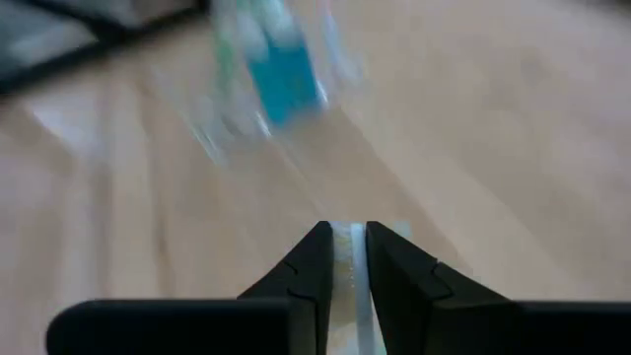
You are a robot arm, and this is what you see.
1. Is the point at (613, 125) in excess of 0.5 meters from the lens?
No.
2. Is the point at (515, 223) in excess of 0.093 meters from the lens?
Yes.
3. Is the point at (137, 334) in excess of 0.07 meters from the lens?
No.
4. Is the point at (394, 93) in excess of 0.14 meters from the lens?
Yes.
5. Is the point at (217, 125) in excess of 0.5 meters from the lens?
No.
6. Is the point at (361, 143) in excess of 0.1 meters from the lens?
Yes.
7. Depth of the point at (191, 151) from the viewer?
0.312 meters.
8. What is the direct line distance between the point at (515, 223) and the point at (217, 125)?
0.276 meters.
